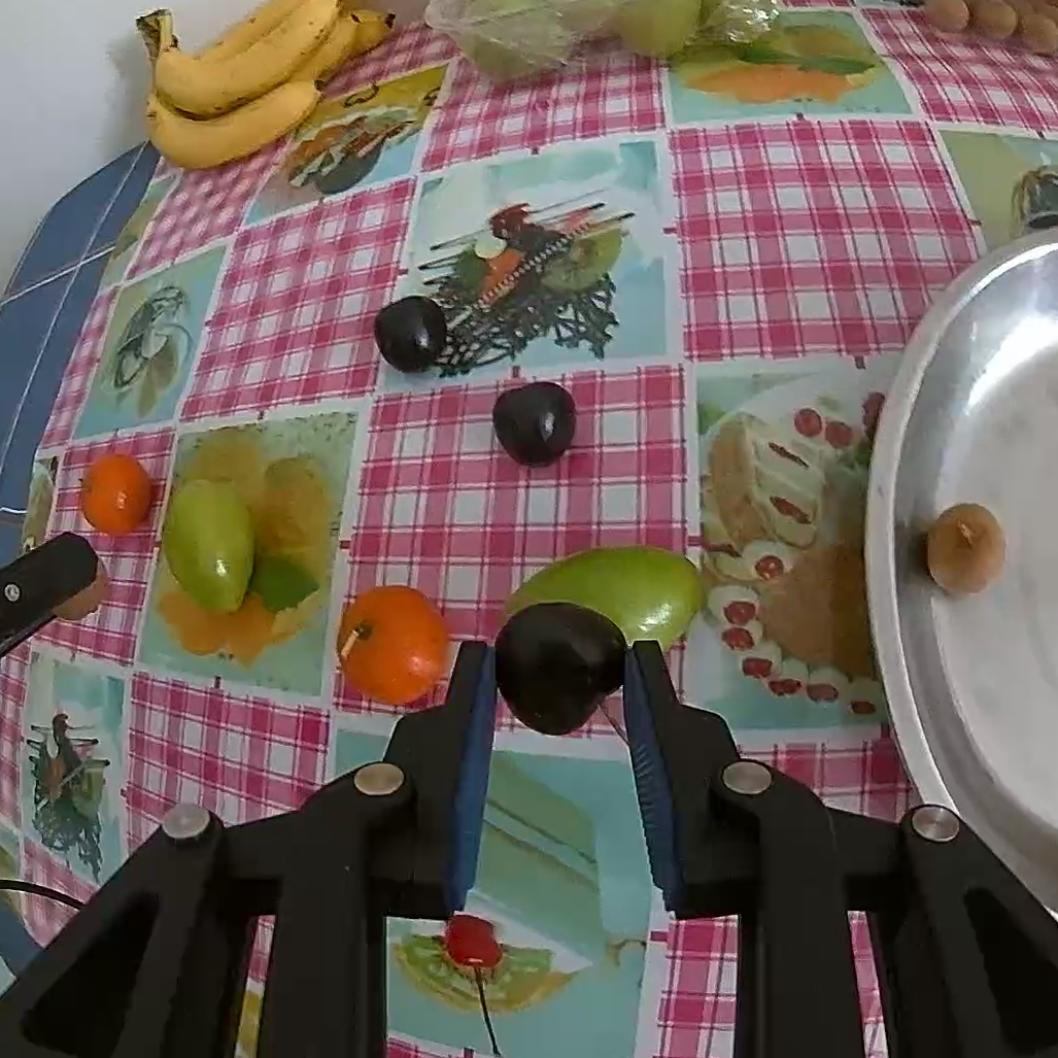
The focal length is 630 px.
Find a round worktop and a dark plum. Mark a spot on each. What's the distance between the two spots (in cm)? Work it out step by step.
Round worktop: at (803, 202), depth: about 21.9 cm
Dark plum: at (559, 678), depth: about 12.3 cm
Difference across the image: about 18.3 cm
Depth difference = 21.9 - 12.3 = 9.6 cm
Total distance = sqrt(difference across the image^2 + depth difference^2) = sqrt(18.3^2 + 9.6^2) = 20.7 cm
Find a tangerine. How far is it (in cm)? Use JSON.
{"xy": [393, 644], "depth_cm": 18.1}
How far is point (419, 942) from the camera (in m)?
0.173
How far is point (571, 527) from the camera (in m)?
0.208
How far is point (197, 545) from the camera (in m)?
0.216
